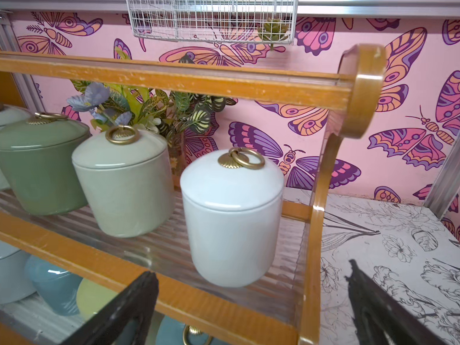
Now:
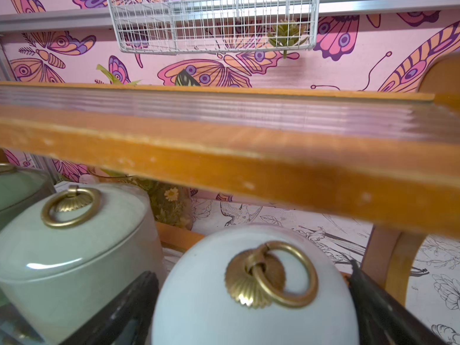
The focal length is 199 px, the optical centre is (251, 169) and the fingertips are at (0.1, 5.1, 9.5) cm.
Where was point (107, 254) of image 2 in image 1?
[146, 162]
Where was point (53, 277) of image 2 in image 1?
[115, 169]
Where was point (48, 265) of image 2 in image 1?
[110, 164]
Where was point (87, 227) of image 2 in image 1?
[134, 145]
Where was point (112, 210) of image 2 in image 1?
[146, 140]
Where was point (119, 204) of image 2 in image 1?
[148, 138]
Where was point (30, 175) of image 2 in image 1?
[74, 124]
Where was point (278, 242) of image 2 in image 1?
[245, 149]
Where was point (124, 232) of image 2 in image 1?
[154, 152]
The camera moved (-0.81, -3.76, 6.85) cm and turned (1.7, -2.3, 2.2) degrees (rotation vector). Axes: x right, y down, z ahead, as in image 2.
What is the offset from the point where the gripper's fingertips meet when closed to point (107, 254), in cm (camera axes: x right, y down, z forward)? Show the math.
In image 1: (146, 162)
Lens distortion: small
With the camera's turn undone = (146, 162) rotated by (-1.7, 2.3, -2.2) degrees = (156, 172)
Parallax in y = 172 - 254 = -82 px
Pixels from centre = 172 - 169 = 3 px
Depth = (focal length · move down - pixels from centre · move ahead) / parallax = (199 · (-3.76) - 3 · 6.85) / (-82) = (-748.24 - 20.55) / (-82) = -768.79 / (-82) = 9.4 cm
Right of the camera ≈ -6.8 cm
Down from the camera ≈ 3.7 cm
Offset = (right, down, depth) - fingertips = (-6.8, 3.7, 9.4) - (0.1, 5.1, 9.5) = (-6.9, -1.4, -0.1) cm
Between the fingers? no
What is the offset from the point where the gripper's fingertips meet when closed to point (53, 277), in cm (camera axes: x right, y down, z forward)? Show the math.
In image 1: (115, 169)
Lens distortion: small
With the camera's turn undone = (115, 169) rotated by (-1.7, 2.3, -2.2) degrees = (127, 180)
Parallax in y = 180 - 277 = -97 px
Pixels from centre = 180 - 169 = 11 px
Depth = (focal length · move down - pixels from centre · move ahead) / parallax = (199 · (-3.76) - 11 · 6.85) / (-97) = (-748.24 - 75.35) / (-97) = -823.59 / (-97) = 8.5 cm
Right of the camera ≈ -8.4 cm
Down from the camera ≈ 4.3 cm
Offset = (right, down, depth) - fingertips = (-8.4, 4.3, 8.5) - (0.1, 5.1, 9.5) = (-8.5, -0.8, -1.0) cm
Between the fingers? no
